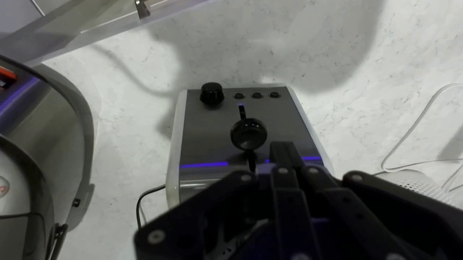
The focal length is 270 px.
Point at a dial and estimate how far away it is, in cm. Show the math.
Pixel: (212, 93)
Edges: (210, 106), (214, 82)
Size in the image = sqrt((214 - 210)^2 + (106 - 82)^2) = 24 px
Physical size: about 2.8 cm
Distance = focal length * physical size / size in the image = 270 * 2.8 / 24 = 31.5 cm
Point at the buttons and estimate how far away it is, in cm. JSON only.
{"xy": [257, 95], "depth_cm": 32.5}
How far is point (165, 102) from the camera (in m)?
0.373
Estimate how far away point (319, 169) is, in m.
0.128
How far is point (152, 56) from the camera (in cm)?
33.2
